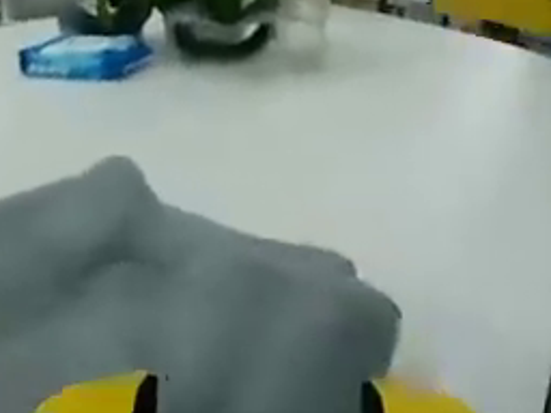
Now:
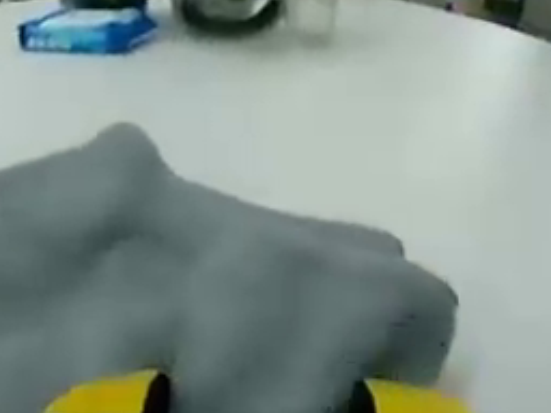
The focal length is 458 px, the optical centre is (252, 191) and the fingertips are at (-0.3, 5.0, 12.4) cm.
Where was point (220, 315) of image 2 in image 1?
[204, 330]
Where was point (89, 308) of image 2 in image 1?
[83, 318]
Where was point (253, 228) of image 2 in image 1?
[232, 252]
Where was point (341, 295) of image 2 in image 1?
[303, 312]
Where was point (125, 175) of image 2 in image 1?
[117, 204]
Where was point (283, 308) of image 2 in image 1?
[256, 324]
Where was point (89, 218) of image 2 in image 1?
[85, 243]
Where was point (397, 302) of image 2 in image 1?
[348, 317]
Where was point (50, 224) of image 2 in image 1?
[51, 249]
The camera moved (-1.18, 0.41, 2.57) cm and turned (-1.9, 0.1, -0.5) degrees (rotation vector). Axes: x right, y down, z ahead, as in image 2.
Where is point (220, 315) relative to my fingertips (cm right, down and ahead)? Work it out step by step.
In image 1: (204, 330)
Lens distortion: too large to triangulate
Estimated depth ≈ 13.1 cm
Right of the camera = (x − centre x) × depth / focal length = (220 − 252) × 13.1 / 458 = -0.9 cm
Down from the camera = (y − centre y) × depth / focal length = (315 − 191) × 13.1 / 458 = 3.5 cm
From the fingertips = (right, down, depth) − fingertips = (-0.9, 3.5, 13.1) − (-0.3, 5.0, 12.4) = (-0.6, -1.5, 0.7) cm
Between the fingers? maybe
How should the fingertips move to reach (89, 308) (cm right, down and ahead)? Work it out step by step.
In image 1: (83, 318)
Lens distortion: too large to triangulate
Estimated depth ≈ 13.7 cm
Right of the camera ≈ -5.3 cm
Down from the camera ≈ 3.8 cm
From the fingertips = (right, down, depth) − fingertips = (-5.3, 3.8, 13.7) − (-0.3, 5.0, 12.4) = (-5.0, -1.2, 1.3) cm
Between the fingers? maybe
